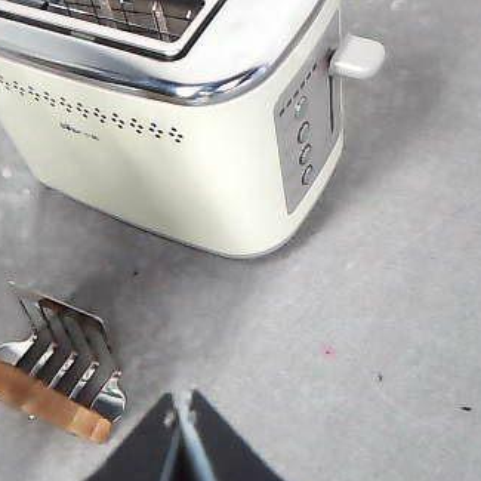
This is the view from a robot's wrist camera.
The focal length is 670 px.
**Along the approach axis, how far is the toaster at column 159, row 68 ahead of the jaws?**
Around 264 millimeters to go.

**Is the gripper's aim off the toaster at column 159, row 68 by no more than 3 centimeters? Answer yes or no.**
No.

